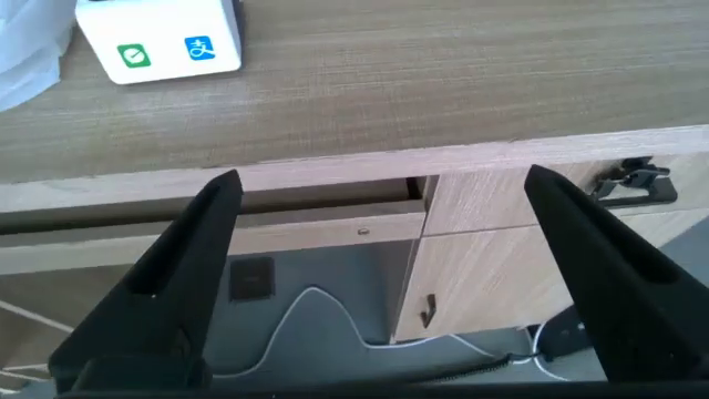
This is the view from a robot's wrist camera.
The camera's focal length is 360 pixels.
1. Is pixel column 85, row 351 at a shallower depth than pixel column 369, row 197? Yes or no?
yes
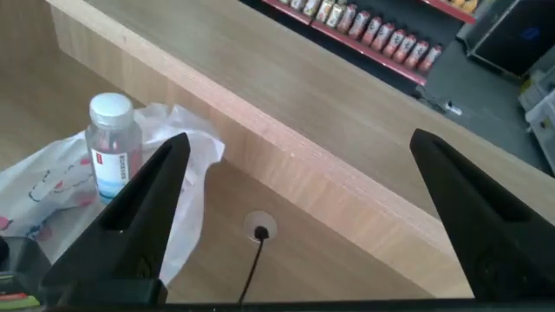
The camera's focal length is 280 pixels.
2. Is pixel column 247, row 243 at a shallower depth than pixel column 121, row 281? Yes or no?
no
